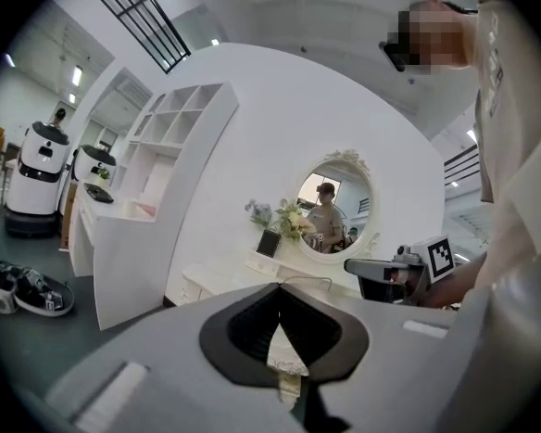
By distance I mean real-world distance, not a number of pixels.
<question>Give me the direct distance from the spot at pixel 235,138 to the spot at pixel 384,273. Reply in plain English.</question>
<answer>Going straight from the spot at pixel 235,138 to the spot at pixel 384,273 covers 120.8 cm.</answer>
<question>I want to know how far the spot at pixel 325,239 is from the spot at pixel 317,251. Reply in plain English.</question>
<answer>The estimated distance from the spot at pixel 317,251 to the spot at pixel 325,239 is 9.8 cm.</answer>
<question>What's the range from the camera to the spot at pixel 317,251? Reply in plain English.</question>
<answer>The spot at pixel 317,251 lies at roughly 77.0 cm from the camera.</answer>
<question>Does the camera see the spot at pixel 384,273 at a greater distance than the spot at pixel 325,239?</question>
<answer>no</answer>
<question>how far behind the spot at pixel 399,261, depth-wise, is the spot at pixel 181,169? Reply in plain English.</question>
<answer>The additional distance from the camera to the spot at pixel 181,169, beyond the spot at pixel 399,261, is 65.7 cm.</answer>
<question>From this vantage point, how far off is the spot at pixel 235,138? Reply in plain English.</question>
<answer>In this image, the depth of the spot at pixel 235,138 is roughly 102.6 cm.</answer>
